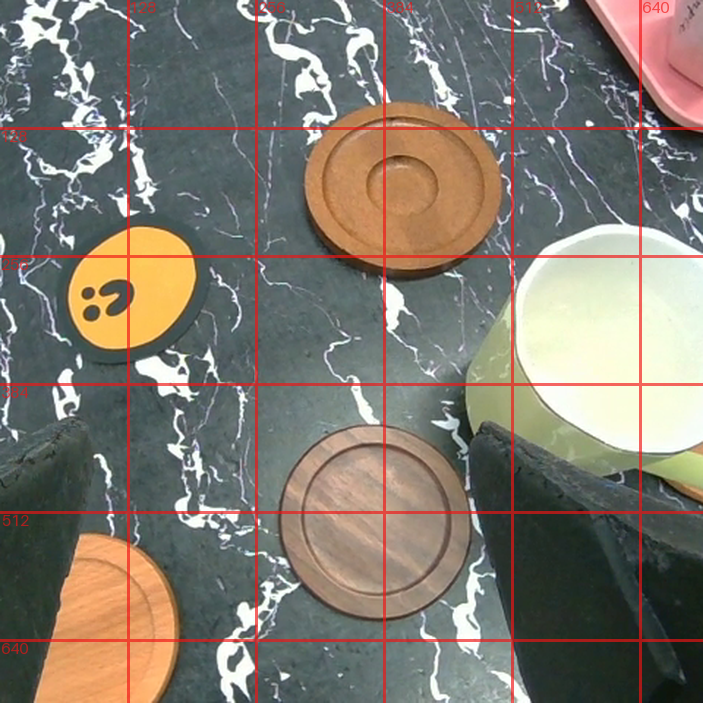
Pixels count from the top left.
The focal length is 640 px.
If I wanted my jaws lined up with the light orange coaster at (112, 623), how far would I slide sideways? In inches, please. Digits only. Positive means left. +3.0
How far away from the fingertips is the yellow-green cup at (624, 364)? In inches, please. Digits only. 5.1
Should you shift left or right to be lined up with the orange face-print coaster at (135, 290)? left
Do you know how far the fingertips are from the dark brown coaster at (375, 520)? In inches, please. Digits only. 6.4
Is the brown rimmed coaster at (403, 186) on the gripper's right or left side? right
